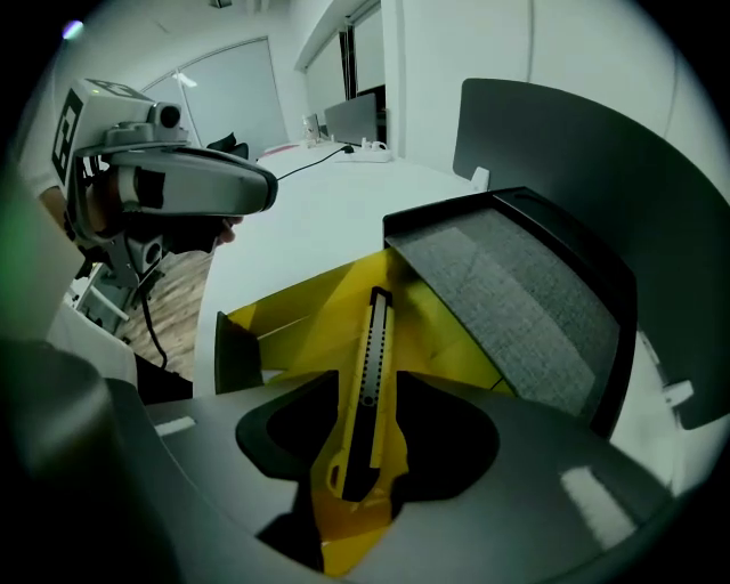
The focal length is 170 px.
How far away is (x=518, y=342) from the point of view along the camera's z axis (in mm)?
78

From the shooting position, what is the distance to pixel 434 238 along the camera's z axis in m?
0.136

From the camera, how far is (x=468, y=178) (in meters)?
0.340

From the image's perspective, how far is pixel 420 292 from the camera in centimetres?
17.1

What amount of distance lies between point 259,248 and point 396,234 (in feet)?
0.743

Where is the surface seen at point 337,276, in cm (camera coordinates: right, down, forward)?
(-2.5, -1.0, 14.4)

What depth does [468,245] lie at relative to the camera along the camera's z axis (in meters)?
0.129

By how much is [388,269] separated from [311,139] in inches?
51.09

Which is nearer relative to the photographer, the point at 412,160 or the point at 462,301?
the point at 462,301

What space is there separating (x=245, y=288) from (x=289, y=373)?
135 mm

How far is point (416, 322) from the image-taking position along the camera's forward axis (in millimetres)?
154

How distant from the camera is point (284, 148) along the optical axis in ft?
4.096

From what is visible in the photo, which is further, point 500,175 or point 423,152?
point 423,152

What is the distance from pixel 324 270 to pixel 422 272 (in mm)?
127

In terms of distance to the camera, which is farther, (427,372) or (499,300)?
(427,372)

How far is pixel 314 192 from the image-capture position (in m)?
0.371

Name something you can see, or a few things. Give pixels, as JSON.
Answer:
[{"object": "knife", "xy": [367, 376]}]

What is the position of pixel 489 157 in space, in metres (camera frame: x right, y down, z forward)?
(0.260, -0.275, 0.263)
